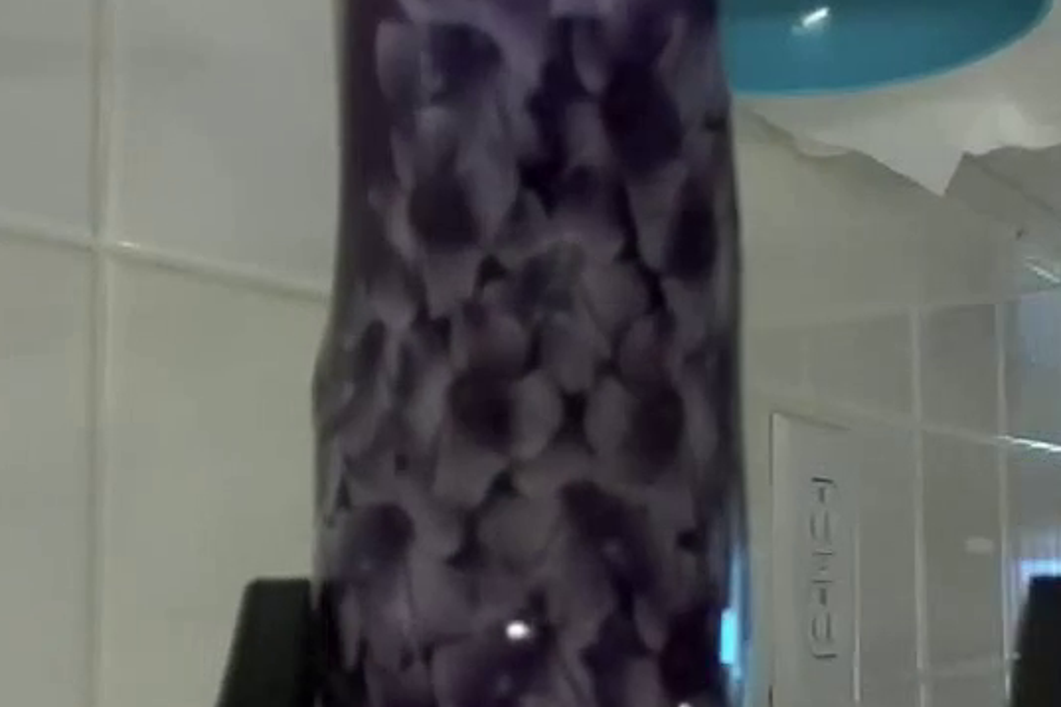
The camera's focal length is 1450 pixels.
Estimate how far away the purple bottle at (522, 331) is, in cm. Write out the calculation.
Real size ≈ 4.1 cm
Opposite edges: (328, 334), (737, 329)
Size in the image = √((737 − 328)² + (334 − 329)²) = 409 px
Depth = focal length × real size / size in the image = 1450 × 4.1 / 409 = 14.5 cm
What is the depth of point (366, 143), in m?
0.142
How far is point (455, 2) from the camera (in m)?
0.136
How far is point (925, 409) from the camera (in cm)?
64.9
